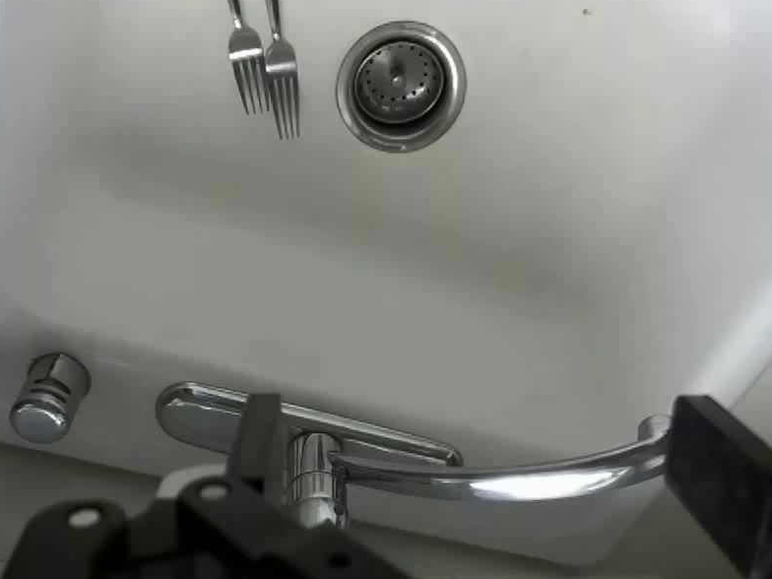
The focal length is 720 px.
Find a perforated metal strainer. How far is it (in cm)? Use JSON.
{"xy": [398, 86], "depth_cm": 63.6}
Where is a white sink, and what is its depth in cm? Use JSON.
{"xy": [177, 251], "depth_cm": 65.5}
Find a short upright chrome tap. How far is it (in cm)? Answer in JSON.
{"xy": [315, 482], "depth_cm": 53.6}
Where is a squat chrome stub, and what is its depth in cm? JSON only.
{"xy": [52, 396], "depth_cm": 50.8}
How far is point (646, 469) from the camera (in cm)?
40.6
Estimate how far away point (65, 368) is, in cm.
53.1
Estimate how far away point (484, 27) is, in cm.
60.8
